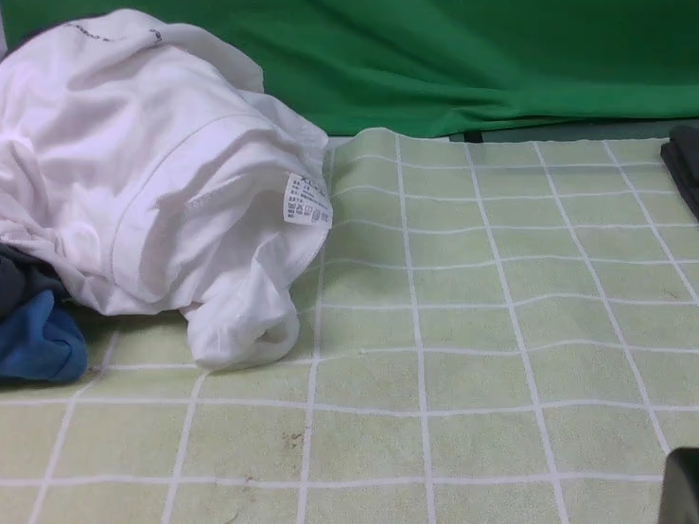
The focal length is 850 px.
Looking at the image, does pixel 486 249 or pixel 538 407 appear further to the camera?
pixel 486 249

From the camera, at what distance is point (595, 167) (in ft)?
1.793

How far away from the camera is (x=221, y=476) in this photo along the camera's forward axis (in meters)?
0.323

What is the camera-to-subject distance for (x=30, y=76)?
0.432 metres

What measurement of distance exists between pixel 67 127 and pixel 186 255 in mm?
88

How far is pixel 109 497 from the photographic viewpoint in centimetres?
31.5

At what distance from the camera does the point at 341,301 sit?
1.387 feet

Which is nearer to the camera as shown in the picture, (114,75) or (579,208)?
(114,75)

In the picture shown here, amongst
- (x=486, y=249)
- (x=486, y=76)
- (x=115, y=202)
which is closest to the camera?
(x=115, y=202)

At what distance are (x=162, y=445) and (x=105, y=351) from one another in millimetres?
72

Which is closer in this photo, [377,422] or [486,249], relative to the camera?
[377,422]

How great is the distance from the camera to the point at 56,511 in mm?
311

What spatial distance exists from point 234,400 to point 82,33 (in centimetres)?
21.2

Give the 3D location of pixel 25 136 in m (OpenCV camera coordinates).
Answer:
(-0.152, -0.059, 0.417)

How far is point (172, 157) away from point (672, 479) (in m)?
0.315

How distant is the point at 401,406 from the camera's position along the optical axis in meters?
0.354

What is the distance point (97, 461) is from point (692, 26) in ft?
1.583

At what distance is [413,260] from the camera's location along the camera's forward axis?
0.455 meters

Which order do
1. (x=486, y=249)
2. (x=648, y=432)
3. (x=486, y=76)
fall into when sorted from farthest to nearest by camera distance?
(x=486, y=76), (x=486, y=249), (x=648, y=432)

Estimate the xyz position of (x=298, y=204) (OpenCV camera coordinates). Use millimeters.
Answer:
(-24, -27, 404)

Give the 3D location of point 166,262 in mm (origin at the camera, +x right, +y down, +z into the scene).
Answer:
(-81, 0, 386)

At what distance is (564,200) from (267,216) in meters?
0.199

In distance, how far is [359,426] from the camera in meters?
0.345
